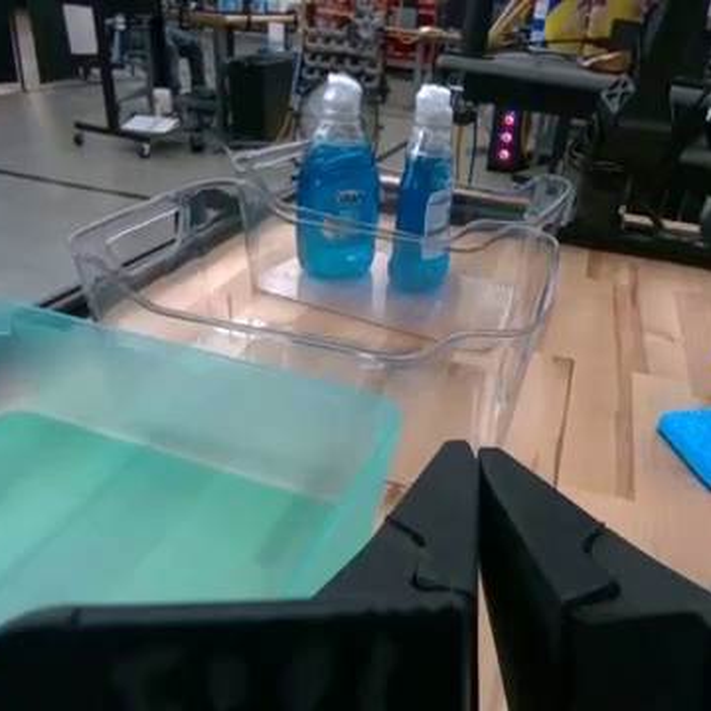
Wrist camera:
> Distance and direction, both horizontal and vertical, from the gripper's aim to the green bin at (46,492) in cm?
left: 20.6, down: 12.0
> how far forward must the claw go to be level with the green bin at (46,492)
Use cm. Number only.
18.8
